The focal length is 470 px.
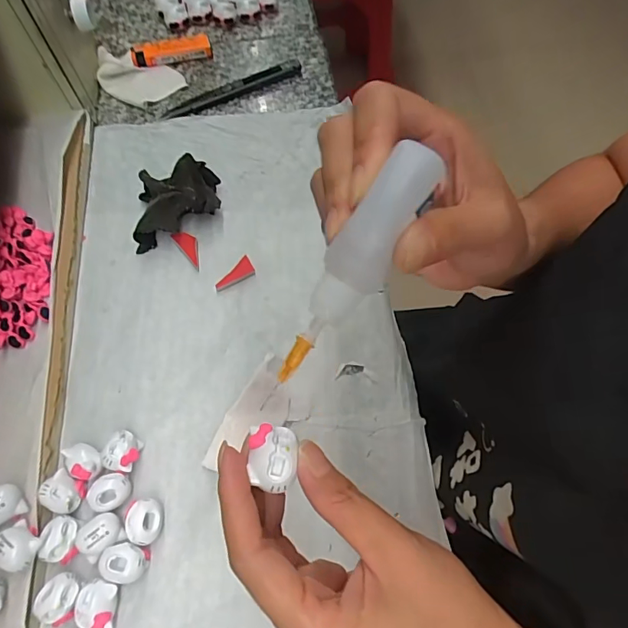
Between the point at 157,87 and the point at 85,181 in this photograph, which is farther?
the point at 157,87

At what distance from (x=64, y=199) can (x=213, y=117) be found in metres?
0.16

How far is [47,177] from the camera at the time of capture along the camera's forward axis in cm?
39.1

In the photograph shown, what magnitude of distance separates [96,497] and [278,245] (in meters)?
0.22

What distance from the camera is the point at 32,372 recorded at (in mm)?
323

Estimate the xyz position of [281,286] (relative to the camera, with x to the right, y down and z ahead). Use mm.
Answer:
(-25, -21, 366)

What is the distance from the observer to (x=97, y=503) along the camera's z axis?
0.28 m

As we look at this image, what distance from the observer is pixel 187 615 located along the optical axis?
0.887 ft

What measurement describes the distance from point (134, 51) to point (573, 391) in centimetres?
49.4

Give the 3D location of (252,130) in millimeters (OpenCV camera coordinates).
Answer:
(-57, -170, 436)

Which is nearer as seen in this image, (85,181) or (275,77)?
(85,181)

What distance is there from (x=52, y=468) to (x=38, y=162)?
0.26m

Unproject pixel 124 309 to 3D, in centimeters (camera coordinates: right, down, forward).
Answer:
(-14.6, -0.3, 36.0)

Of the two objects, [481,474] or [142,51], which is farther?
[142,51]

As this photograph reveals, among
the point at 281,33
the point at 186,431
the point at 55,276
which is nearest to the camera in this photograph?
the point at 186,431

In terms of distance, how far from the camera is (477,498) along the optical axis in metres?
0.26

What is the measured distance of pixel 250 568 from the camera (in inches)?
6.26

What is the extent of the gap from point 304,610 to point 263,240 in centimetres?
28.1

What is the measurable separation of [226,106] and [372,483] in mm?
366

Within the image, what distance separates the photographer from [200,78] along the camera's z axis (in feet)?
1.55

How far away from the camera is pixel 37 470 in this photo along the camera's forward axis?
291 millimetres

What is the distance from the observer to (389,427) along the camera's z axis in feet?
1.05

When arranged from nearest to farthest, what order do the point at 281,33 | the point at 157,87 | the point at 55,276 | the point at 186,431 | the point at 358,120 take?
the point at 358,120 → the point at 186,431 → the point at 55,276 → the point at 157,87 → the point at 281,33
